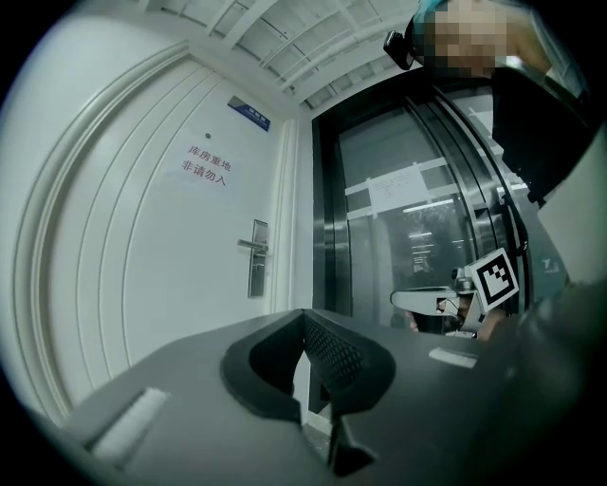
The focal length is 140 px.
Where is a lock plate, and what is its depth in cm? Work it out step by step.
Location: (257, 259)
Edge pixels: (250, 297), (255, 220)
Size in the image = √((255 - 250)² + (297 - 220)²) = 77 px
True size ≈ 33.0 cm
Distance from the camera = focal length × true size / size in the image = 140 × 33.0 / 77 = 60.0 cm
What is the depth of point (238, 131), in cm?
59.0
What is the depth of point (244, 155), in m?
0.609
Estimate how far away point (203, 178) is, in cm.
45.7
